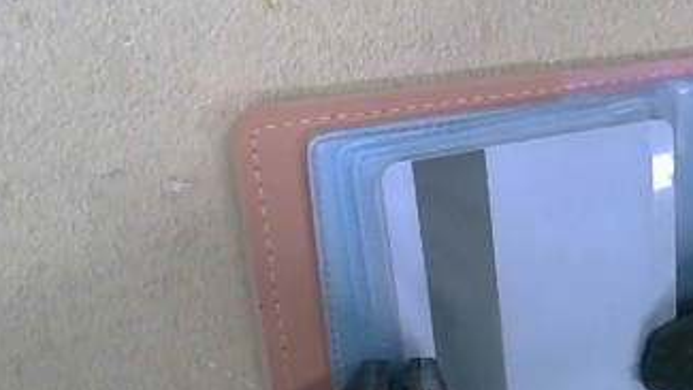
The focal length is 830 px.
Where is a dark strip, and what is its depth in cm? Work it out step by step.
Position in the image: (448, 182)
Edges: (431, 318), (501, 309)
Size in pixels = √((501 - 431)² + (318 - 309)²) = 71 px
Actual size ≈ 1.3 cm
Depth = focal length × actual size / size in pixels = 830 × 1.3 / 71 = 15.2 cm
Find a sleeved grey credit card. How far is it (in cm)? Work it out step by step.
Position in the image: (529, 246)
Edges: (402, 334), (650, 328)
Size in pixels = √((650 - 402)² + (334 - 328)²) = 248 px
Actual size ≈ 5.0 cm
Depth = focal length × actual size / size in pixels = 830 × 5.0 / 248 = 16.7 cm
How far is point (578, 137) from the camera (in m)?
0.153
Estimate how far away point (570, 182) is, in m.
0.154
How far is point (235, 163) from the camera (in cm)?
14.0
